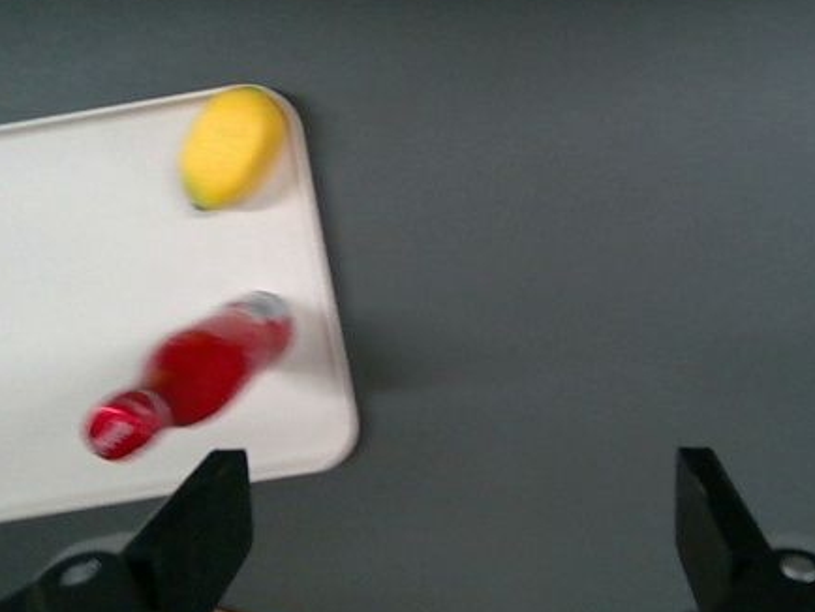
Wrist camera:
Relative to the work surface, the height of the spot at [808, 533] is 0.0 cm.
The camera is 48.7 cm above the work surface.
